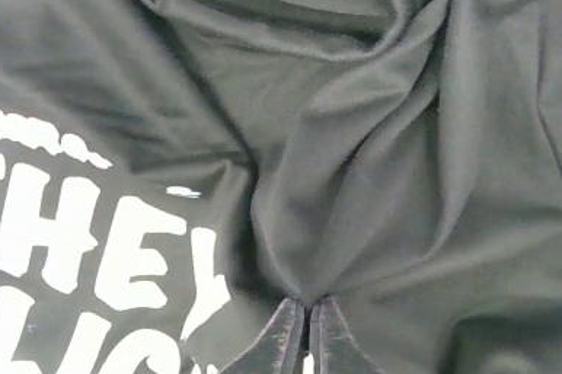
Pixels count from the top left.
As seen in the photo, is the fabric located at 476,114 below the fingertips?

No.

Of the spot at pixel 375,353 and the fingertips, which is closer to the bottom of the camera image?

The spot at pixel 375,353.

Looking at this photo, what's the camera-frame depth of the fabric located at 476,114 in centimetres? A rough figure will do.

17 cm.

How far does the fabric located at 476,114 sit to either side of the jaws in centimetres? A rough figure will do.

Right: 5 cm.

